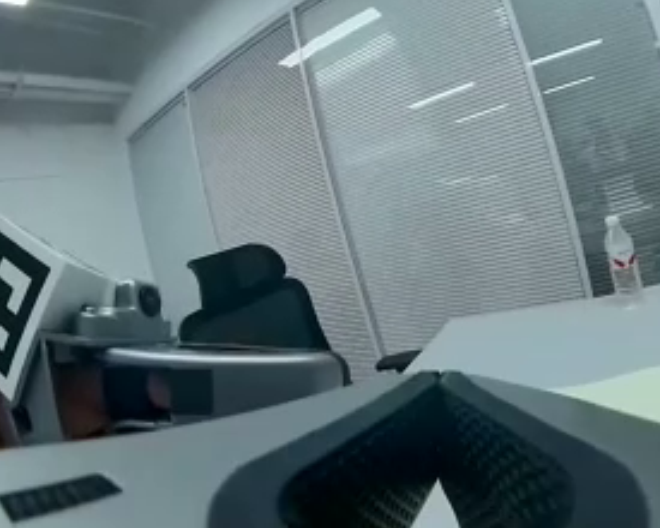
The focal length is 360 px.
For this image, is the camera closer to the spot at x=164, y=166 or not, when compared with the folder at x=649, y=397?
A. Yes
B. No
B
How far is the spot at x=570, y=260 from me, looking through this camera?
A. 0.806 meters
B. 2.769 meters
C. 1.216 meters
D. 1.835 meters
C
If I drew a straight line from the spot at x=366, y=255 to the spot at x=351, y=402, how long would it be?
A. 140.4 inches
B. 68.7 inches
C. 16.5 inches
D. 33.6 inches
B
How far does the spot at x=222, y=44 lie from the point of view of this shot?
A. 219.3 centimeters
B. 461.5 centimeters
A
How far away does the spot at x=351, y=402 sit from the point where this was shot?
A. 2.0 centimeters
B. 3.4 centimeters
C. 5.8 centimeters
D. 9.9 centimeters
D
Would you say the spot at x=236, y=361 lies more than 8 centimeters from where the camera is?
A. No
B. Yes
B
